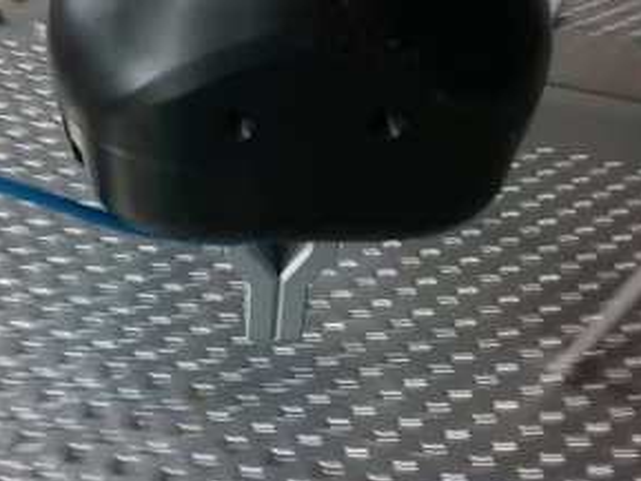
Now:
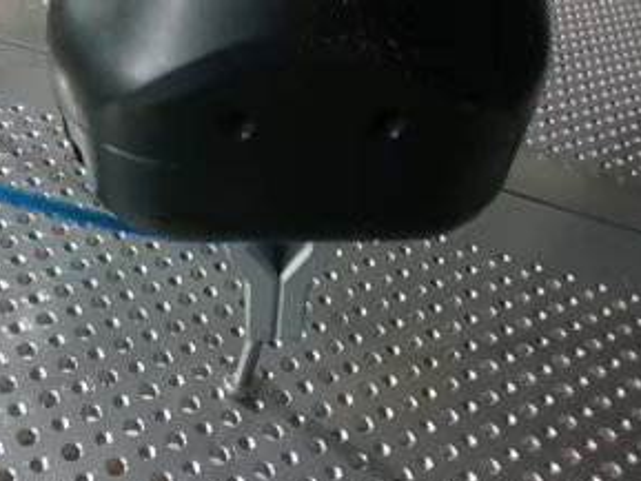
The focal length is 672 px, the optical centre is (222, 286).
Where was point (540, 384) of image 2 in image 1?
out of view
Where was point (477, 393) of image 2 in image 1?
out of view
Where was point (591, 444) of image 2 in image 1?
out of view
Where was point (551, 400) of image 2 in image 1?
out of view
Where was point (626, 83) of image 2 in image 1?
out of view
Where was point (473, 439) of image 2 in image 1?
out of view
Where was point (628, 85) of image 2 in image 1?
out of view
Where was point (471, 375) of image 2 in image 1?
out of view
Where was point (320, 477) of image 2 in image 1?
out of view
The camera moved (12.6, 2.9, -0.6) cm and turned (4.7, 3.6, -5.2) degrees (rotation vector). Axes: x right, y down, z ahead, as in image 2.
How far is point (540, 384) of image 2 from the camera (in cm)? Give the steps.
Match in image 1: out of view, so can't triangulate
Depth ≈ 35.0 cm
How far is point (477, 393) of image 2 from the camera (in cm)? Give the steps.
Match in image 1: out of view, so can't triangulate
Depth ≈ 34.0 cm
